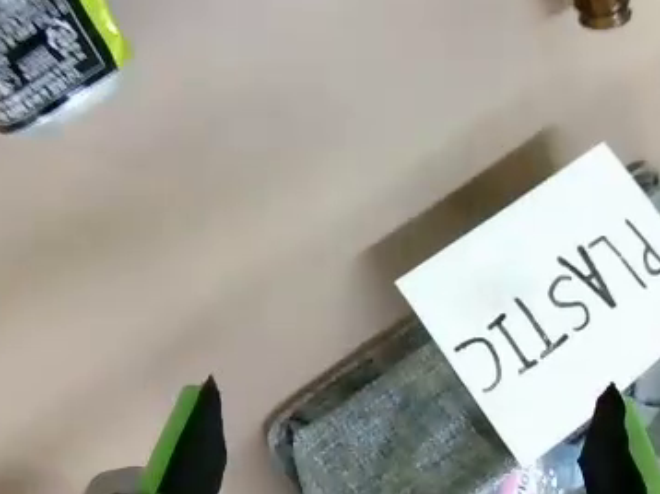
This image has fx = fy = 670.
Depth comparison between pixel (413, 373) and pixel (168, 164): which is farther? Answer: pixel (413, 373)
what depth is pixel (227, 115) at
(in mm) Answer: 251mm
Quick one: depth of pixel (553, 253) in mm? Answer: 283mm
Depth reading at pixel (28, 211) in mm? Answer: 231mm
Camera-to-pixel (139, 378) range in mm? Answer: 281mm
Is the separation between pixel (100, 443) and the camera under 500mm? Answer: yes
Calculate the distance from pixel (168, 164) to pixel (139, 378). (in mm) Answer: 97mm
what's the real distance pixel (227, 115) to pixel (413, 373)
(in mm) Answer: 146mm
